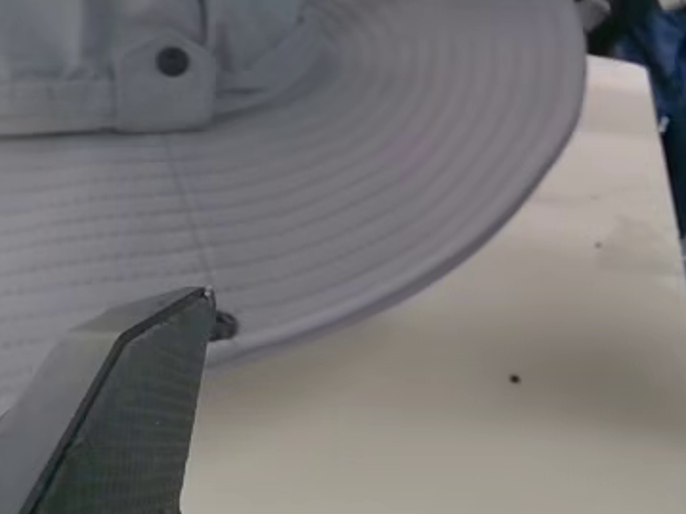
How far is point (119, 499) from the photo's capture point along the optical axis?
73mm

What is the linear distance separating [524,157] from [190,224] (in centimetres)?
10.1

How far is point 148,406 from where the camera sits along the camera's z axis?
0.264ft

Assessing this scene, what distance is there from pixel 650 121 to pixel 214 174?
46.8 cm

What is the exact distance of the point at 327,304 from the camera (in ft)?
0.648

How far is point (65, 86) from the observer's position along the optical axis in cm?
24.3

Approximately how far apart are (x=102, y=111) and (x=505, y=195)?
0.129m

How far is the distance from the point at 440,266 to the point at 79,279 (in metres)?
0.097

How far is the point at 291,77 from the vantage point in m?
0.270

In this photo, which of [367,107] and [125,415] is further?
[367,107]

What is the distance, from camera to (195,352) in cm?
9.6

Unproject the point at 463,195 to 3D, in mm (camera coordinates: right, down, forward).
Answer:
(36, -18, 221)

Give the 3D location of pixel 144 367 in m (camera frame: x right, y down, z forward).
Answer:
(-0.020, 0.011, 0.079)

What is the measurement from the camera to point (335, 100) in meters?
0.264

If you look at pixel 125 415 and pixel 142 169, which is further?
pixel 142 169

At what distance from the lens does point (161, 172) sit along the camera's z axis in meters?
0.235

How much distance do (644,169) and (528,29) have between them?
1.012 ft

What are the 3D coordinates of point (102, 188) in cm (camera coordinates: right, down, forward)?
(-7.1, -2.0, 23.0)

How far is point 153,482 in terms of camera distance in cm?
8.1

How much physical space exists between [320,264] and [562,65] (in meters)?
0.112
